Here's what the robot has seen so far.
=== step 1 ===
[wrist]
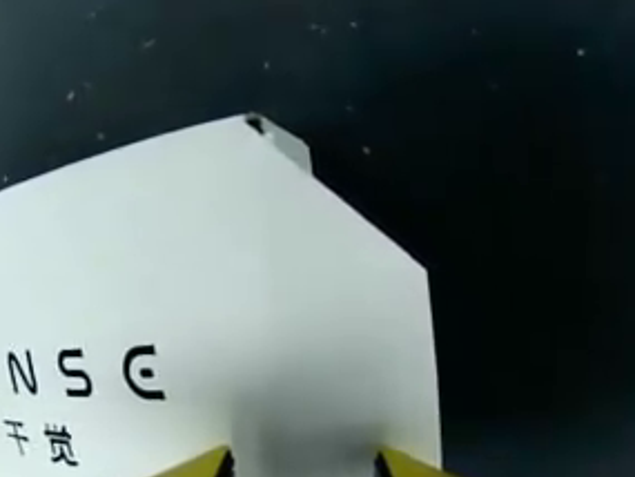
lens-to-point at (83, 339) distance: 0.125m
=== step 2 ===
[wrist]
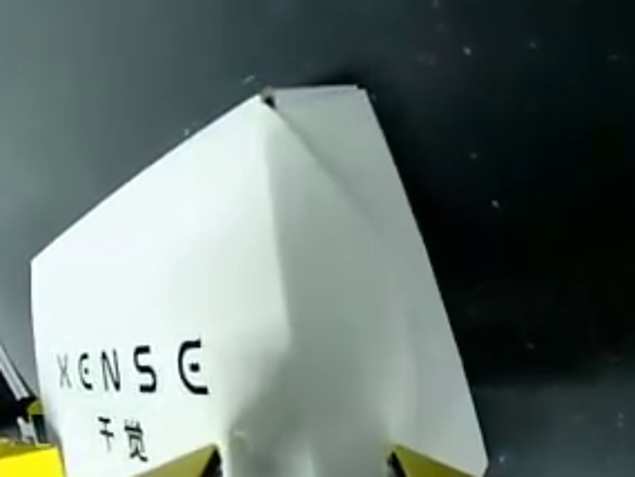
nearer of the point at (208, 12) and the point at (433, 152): The point at (433, 152)
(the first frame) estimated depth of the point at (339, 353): 0.111m
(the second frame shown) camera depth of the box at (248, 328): 0.115m
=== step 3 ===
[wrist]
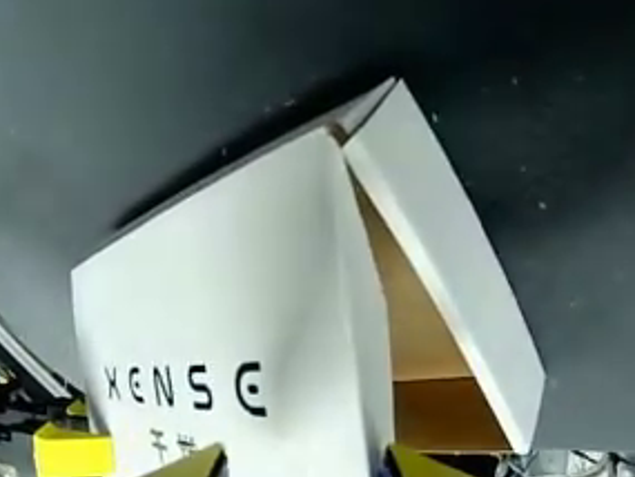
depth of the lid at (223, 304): 0.142m
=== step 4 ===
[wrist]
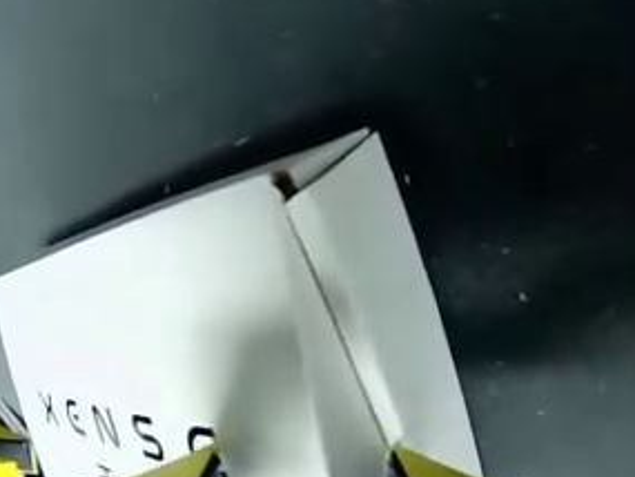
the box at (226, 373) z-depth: 0.105m
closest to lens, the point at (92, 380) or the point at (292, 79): The point at (292, 79)
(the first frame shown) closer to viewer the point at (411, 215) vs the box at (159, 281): The box at (159, 281)
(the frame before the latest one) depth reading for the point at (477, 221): 0.146m
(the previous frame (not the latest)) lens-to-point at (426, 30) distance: 0.117m
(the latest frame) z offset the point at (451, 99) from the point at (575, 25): 0.021m
